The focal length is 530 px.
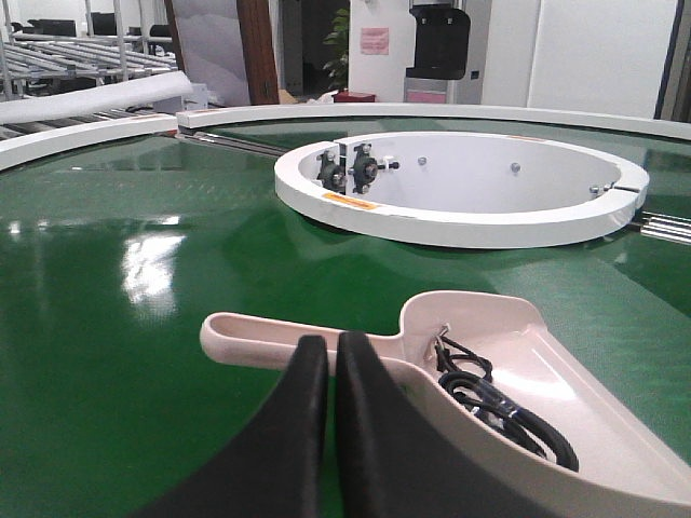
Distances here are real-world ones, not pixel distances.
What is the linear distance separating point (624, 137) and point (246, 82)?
4.140 ft

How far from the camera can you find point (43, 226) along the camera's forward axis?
0.700 meters

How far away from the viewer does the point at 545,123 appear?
5.154 ft

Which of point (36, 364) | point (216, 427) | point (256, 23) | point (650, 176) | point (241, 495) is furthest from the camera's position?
point (256, 23)

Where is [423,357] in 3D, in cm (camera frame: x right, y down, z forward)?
(7.2, 9.2, 40.5)

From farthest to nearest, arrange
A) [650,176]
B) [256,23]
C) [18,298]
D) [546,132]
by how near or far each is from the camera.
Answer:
[256,23]
[546,132]
[650,176]
[18,298]

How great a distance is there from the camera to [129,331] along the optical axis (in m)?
0.460

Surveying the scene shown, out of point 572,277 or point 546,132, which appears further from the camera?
point 546,132

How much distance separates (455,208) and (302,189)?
52.7 cm

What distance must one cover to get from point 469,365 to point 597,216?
1.152ft

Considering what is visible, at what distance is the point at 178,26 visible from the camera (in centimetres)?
212.2

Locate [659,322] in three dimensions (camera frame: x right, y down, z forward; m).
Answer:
(0.298, 0.077, 0.484)

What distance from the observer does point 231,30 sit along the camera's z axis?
1.926 meters

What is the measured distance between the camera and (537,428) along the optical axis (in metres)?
0.312

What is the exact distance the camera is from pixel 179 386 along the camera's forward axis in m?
0.390

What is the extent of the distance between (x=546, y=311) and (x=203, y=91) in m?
1.682

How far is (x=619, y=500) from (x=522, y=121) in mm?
1505

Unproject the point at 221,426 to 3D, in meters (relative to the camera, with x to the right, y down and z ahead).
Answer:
(-0.070, 0.125, 0.352)

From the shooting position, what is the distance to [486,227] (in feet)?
2.035

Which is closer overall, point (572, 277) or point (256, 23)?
point (572, 277)

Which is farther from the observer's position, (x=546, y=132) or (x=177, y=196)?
(x=546, y=132)

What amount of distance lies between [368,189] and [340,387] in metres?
1.040

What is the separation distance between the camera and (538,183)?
1.081 meters
